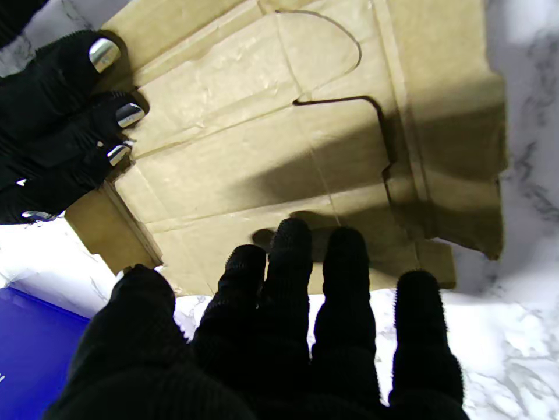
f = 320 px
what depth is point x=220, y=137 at I'd estimate 13.6 centimeters.
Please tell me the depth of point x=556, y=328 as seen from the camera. The camera is 14.0 centimeters from point x=556, y=328.
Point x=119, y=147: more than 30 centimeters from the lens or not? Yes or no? No
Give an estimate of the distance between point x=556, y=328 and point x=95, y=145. That's roughly 22.0 centimeters.
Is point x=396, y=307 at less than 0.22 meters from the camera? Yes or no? Yes
